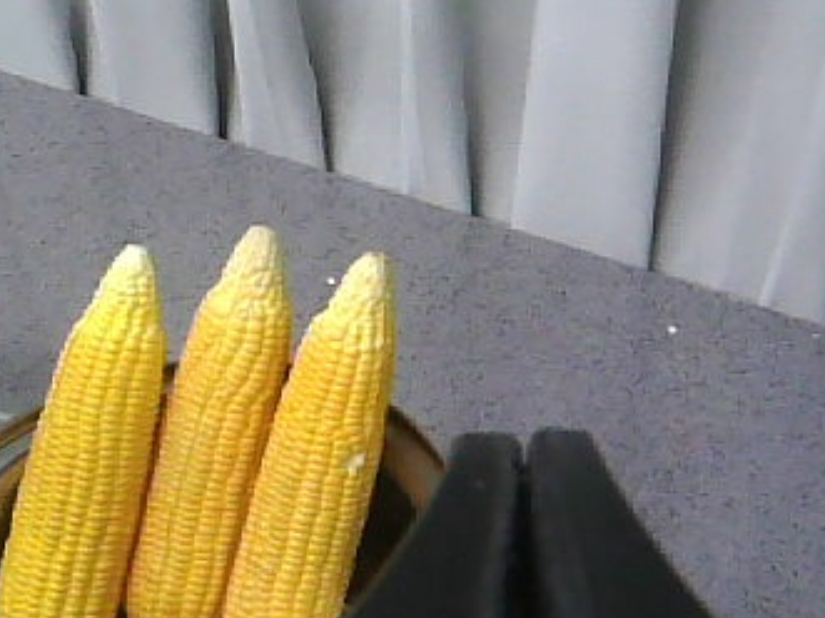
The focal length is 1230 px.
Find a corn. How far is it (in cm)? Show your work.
Position in the image: (81, 497)
Endpoints: (28, 455), (145, 483)
Apparent size = √((145 - 28)² + (483 - 455)²) = 120 px
Actual size ≈ 4.7 cm
Distance from the camera = focal length × actual size / apparent size = 1230 × 4.7 / 120 = 48.2 cm
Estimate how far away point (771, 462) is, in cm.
70.3
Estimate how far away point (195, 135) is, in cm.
93.3
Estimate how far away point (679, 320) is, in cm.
79.2
